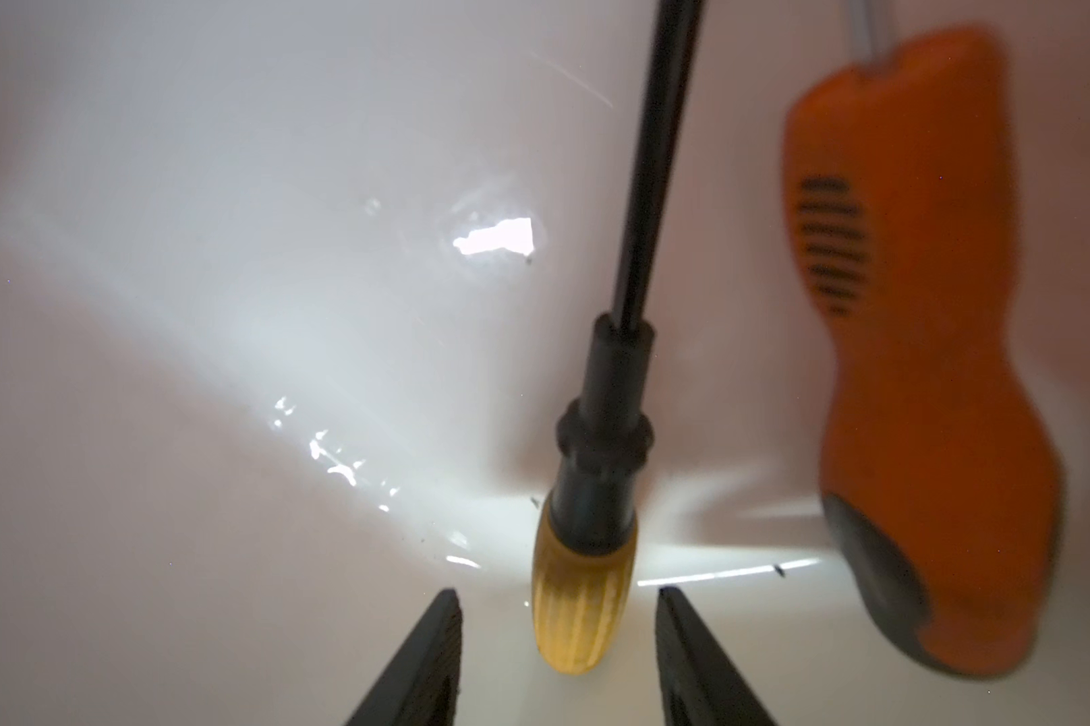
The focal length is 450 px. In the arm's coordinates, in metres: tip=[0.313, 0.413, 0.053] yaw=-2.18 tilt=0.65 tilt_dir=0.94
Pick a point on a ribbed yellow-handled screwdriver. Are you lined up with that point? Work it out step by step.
Ribbed yellow-handled screwdriver: pixel (585, 581)
Where the gripper would land if lowered vertically: (580, 600)
Gap right in the picture ≈ 0.001 m
Gap up in the picture ≈ 0.006 m
Picture right, in the arm's axes = (cos(yaw), sin(yaw)) = (cos(-2.18), sin(-2.18)) = (-0.572, -0.820)
Picture up, in the arm's axes = (-sin(yaw), cos(yaw)) = (0.820, -0.572)
Move = gap right × picture right + gap up × picture up = 0.001 × (-0.572, -0.820) + 0.006 × (0.820, -0.572) = (0.004, -0.004) m
New position = tip + move = (0.313, 0.413) + (0.004, -0.004) = (0.317, 0.409) m
Length of the move = √(0.004² + (-0.004)²) = 0.006 m
Lined up (within 0.02 m)? 0.006 < 0.02, so yes
